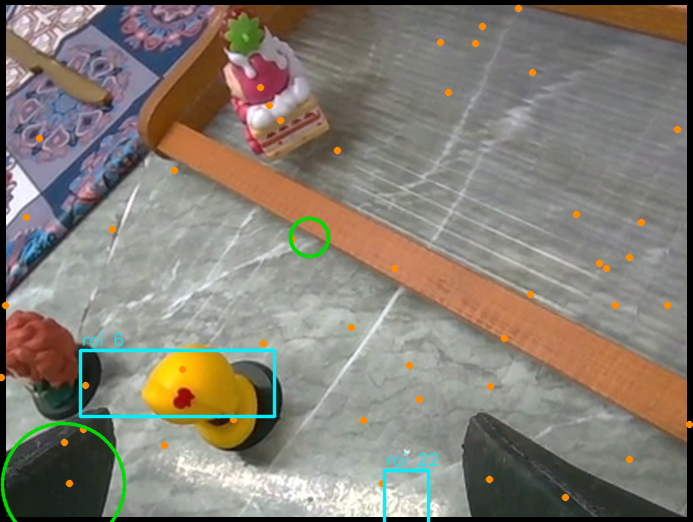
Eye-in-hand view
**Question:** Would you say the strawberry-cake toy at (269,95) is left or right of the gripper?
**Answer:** Going by the photo, left.

